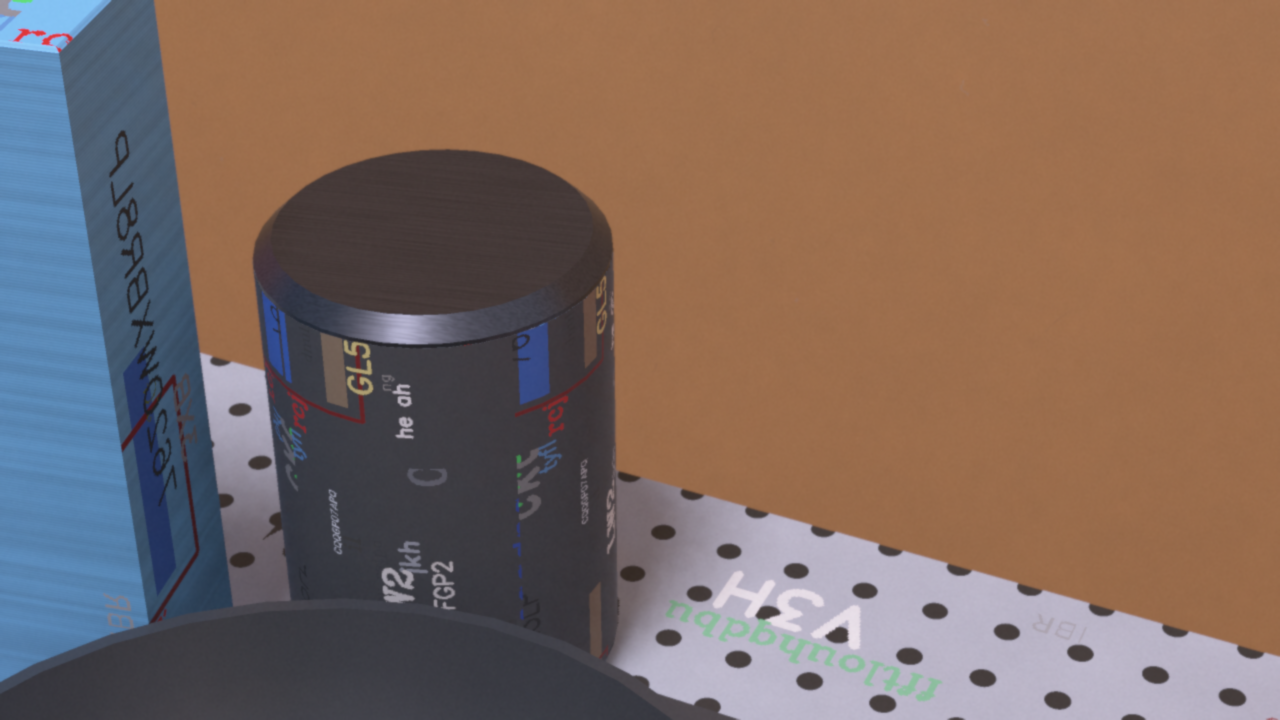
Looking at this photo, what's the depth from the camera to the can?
463 millimeters
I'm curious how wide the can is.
72 millimeters
